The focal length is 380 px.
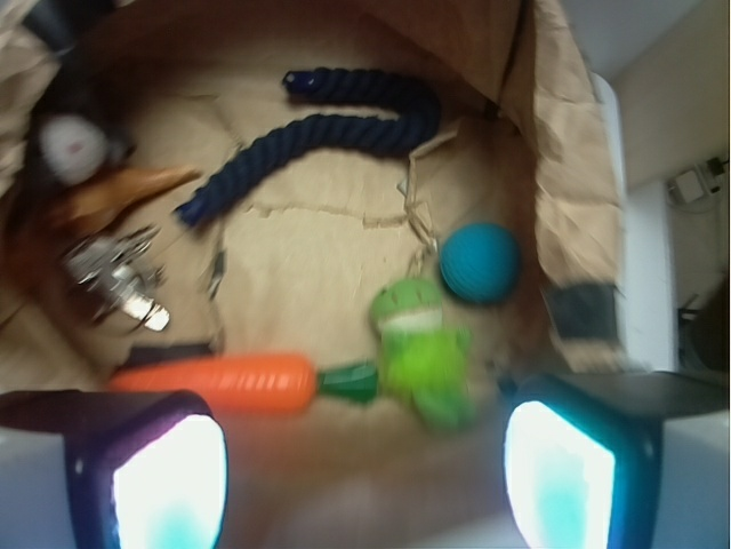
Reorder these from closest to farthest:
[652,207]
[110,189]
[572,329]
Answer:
1. [572,329]
2. [110,189]
3. [652,207]

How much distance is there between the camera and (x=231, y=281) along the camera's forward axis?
20.9 cm

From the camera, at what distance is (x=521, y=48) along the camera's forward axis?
12.8 centimetres

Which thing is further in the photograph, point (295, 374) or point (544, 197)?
point (295, 374)

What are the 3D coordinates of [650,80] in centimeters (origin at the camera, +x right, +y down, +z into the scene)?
(16.8, -11.0, 18.9)

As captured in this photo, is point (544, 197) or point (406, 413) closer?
point (544, 197)

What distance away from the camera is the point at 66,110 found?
151mm

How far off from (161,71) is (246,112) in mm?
55

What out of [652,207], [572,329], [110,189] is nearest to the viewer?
[572,329]

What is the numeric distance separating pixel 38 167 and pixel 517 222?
0.775 ft

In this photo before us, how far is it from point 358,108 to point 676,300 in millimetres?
237

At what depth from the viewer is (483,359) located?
20.7cm

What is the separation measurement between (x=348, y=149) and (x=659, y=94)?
0.174 m

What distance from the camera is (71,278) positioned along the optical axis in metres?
0.191

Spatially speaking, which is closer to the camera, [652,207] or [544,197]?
[544,197]

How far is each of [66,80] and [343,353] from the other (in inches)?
7.11

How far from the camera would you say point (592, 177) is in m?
0.114

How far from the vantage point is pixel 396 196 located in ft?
0.726

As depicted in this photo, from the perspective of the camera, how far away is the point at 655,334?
8.84 inches

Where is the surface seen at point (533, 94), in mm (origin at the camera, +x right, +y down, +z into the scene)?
(62, -61, 120)

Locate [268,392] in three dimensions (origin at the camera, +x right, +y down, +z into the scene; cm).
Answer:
(-3.8, 5.4, 18.1)

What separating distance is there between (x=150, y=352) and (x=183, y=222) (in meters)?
0.073

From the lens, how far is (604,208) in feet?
0.374
